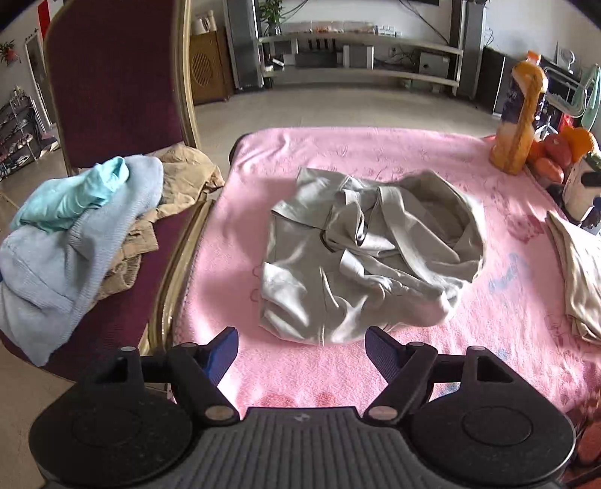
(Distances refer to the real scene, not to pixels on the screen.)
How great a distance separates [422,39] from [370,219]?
7.917ft

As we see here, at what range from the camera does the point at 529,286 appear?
0.303 metres

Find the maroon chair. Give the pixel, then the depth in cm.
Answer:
[113,75], 33.5 cm

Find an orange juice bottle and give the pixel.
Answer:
(520,113)

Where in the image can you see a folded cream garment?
[579, 278]

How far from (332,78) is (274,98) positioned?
1.921 ft

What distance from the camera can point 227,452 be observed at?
0.152 feet

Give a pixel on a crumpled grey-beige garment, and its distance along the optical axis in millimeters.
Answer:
(368,252), 314 millimeters

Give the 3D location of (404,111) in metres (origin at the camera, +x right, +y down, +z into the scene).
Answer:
(0.700, -1.065, 1.634)

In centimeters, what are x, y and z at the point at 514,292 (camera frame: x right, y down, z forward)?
(28.6, 3.7, 29.9)

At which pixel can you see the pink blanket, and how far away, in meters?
(301, 372), 0.265 meters

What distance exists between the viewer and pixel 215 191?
0.499m

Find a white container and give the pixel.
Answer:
[584,188]

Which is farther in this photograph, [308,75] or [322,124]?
[308,75]

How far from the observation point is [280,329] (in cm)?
28.2

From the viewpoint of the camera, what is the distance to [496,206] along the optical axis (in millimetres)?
408

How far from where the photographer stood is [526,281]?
12.15 inches

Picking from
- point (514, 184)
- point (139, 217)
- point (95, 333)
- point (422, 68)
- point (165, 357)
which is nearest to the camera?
point (165, 357)

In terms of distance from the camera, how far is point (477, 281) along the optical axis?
31.5cm

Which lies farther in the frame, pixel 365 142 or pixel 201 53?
pixel 201 53

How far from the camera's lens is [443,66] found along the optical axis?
1674 mm

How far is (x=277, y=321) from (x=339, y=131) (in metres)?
0.484

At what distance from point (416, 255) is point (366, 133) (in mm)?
393
